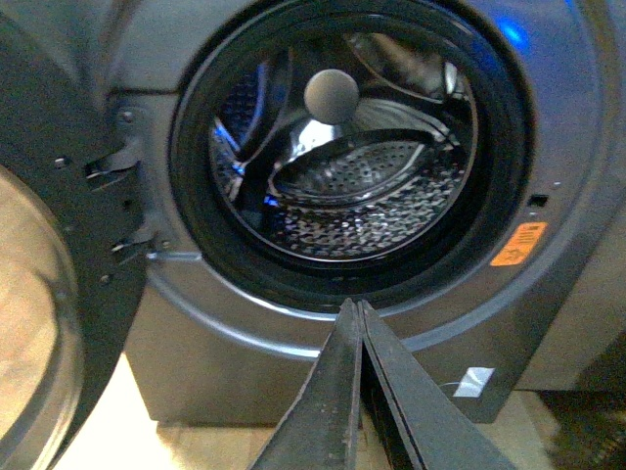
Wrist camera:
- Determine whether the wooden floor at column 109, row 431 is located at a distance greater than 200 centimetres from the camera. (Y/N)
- N
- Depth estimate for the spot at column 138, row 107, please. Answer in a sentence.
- Measured from the camera, the spot at column 138, row 107 is 36.7 centimetres away.
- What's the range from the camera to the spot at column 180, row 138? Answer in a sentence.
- From the viewpoint of this photo, the spot at column 180, row 138 is 38.9 centimetres away.
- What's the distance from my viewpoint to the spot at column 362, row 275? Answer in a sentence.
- The spot at column 362, row 275 lies at roughly 57.9 centimetres from the camera.
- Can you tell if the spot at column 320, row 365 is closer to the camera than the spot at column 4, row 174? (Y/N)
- Y
